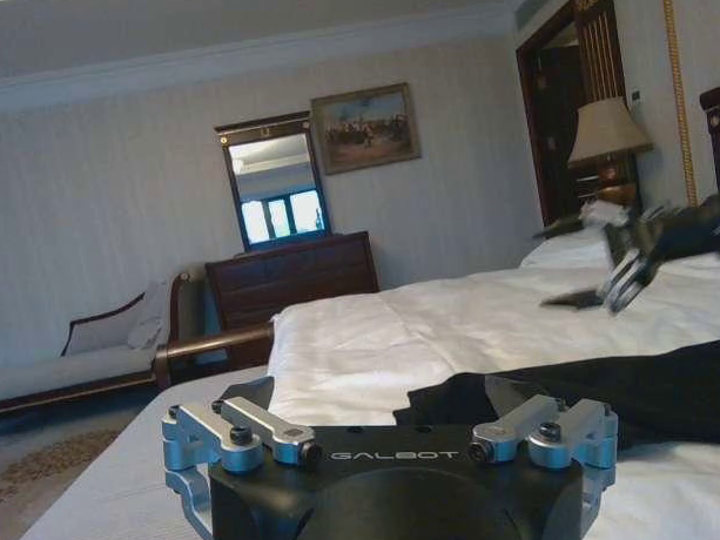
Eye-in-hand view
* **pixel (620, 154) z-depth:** 2.57 meters
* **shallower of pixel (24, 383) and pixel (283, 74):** Pixel (24, 383)
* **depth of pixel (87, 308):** 3.55 meters
